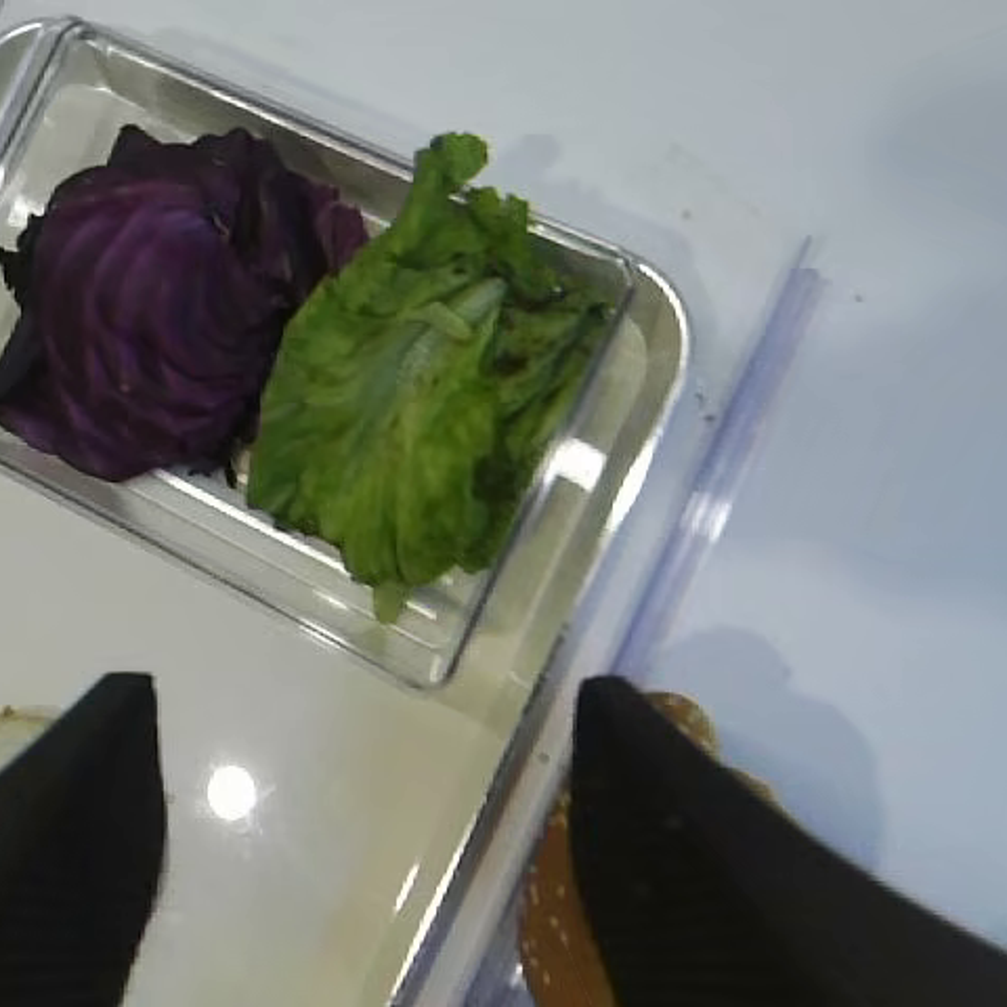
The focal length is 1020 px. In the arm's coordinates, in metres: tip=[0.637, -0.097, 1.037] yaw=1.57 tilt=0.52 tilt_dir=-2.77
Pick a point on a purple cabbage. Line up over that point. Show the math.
Purple cabbage: at (160, 277)
Spot straight below the gripper: (497, 646)
Gap right in the image ≈ -0.096 m
Gap up in the image ≈ 0.110 m
Image right, in the arm's axes = (cos(yaw), sin(yaw)) = (cos(1.57), sin(1.57)) = (0.001, 1.000)
Image up, in the arm's axes = (-sin(yaw), cos(yaw)) = (-1.000, 0.001)
Move = gap right * image right + gap up * image up = -0.096 * (0.001, 1.000) + 0.110 * (-1.000, 0.001) = (-0.110, -0.096) m
Goal = tip + move = (0.637, -0.097) + (-0.110, -0.096) = (0.527, -0.193) m
Length of the move = sqrt((-0.110)^2 + (-0.096)^2) = 0.146 m
Already lined up (within 0.02 m)? 0.146 >= 0.02, so no
